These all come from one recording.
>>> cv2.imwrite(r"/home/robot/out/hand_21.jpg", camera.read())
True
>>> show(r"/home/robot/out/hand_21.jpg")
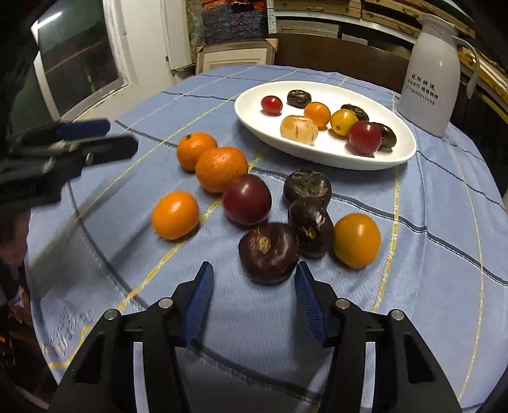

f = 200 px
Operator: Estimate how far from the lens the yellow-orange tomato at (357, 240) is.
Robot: About 4.4 in.
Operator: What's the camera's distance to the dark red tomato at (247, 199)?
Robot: About 5.4 in.
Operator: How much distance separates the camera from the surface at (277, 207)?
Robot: About 6.6 in.
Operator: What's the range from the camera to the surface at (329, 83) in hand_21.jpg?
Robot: About 16.1 in.
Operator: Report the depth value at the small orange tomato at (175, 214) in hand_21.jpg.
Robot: About 5.3 in.
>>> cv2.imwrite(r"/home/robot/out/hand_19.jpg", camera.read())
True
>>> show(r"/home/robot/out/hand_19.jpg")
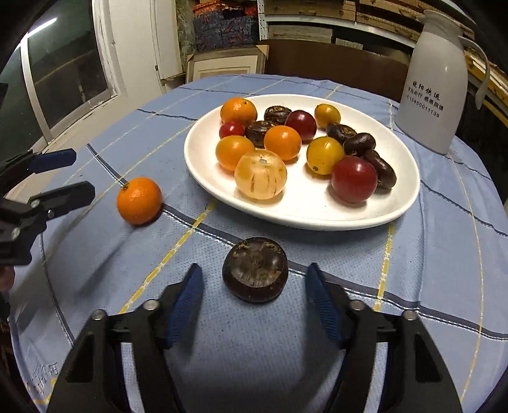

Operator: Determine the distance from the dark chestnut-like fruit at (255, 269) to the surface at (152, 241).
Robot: About 3.9 in.
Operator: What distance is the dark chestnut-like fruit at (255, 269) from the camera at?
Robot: About 4.4 in.
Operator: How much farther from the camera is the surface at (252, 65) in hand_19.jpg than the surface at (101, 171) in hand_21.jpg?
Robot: 27.3 in.
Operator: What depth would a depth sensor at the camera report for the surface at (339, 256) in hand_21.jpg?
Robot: About 4.8 in.
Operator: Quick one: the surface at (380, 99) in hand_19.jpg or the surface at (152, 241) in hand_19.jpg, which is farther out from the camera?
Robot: The surface at (380, 99) in hand_19.jpg.
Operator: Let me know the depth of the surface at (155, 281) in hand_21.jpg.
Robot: About 5.1 in.
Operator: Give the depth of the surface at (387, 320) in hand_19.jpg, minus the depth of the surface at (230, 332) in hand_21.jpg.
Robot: -1.7 in.
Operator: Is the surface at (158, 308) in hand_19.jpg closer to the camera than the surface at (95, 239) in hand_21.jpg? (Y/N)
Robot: Y.
